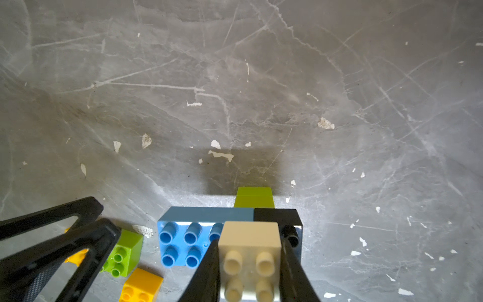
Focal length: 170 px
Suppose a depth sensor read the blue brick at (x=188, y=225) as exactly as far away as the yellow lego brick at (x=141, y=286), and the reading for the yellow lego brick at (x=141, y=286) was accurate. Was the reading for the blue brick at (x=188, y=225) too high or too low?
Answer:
too high
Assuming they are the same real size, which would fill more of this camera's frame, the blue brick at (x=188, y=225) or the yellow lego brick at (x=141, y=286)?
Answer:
the blue brick
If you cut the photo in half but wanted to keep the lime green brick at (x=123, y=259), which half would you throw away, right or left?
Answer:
right
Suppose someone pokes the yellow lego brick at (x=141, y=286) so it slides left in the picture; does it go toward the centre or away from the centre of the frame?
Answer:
away from the centre
